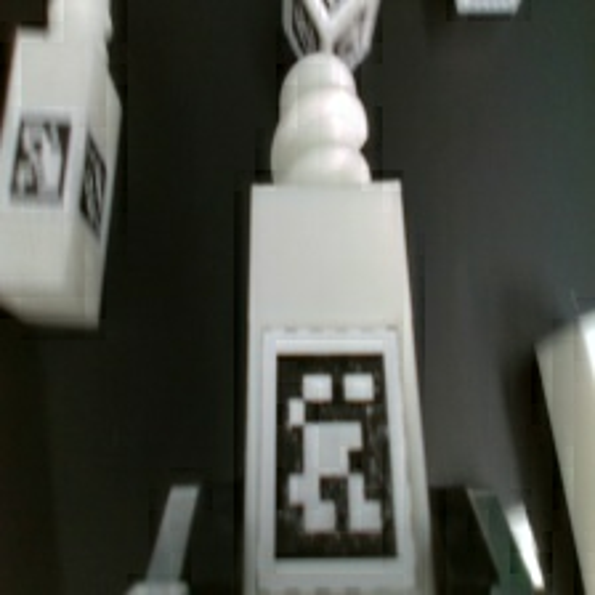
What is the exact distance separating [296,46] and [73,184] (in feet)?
0.331

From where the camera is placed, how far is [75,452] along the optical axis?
17.0cm

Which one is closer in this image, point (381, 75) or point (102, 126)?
point (102, 126)

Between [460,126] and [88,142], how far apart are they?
162 mm

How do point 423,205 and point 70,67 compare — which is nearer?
point 70,67

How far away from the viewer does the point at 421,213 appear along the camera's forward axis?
190 mm

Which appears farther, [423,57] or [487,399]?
[423,57]

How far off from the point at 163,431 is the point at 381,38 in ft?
0.467

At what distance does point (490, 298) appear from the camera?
186 millimetres

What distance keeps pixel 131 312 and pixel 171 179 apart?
37mm

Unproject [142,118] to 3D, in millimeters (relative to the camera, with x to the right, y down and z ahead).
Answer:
(-73, -45, 192)

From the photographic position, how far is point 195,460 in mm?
171

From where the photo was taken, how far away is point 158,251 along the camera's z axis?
0.183 meters

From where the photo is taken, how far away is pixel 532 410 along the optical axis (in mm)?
180

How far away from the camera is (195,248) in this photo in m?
0.184

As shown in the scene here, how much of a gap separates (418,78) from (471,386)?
8.5 cm

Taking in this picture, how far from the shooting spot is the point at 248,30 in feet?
0.661

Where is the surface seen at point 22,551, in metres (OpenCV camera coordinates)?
(-0.109, 0.057, 0.163)

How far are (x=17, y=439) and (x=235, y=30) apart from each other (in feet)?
0.448

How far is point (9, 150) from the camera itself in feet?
0.515

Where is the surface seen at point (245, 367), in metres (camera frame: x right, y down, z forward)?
(-0.024, 0.018, 0.178)
